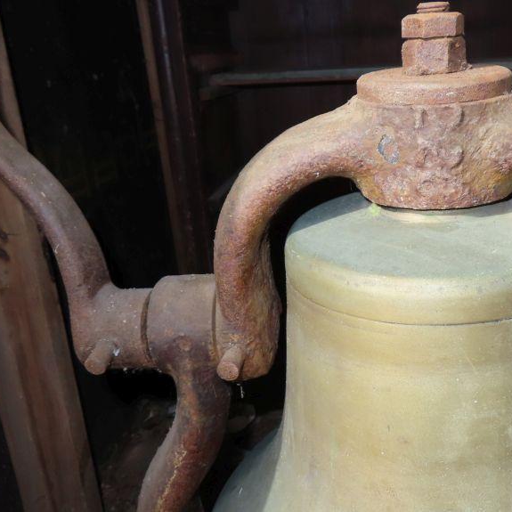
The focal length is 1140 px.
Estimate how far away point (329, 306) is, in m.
0.744
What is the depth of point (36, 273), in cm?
109.4
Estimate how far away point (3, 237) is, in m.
1.057
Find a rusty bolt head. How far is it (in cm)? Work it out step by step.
Pixel: (433, 26)
Edges: (402, 28), (464, 23)
Size in pixels = √((464 - 402)² + (28 - 23)²) = 62 px
Physical size ≈ 4.1 cm
Distance from the camera = focal length × physical size / size in pixels = 1140 × 4.1 / 62 = 75.4 cm
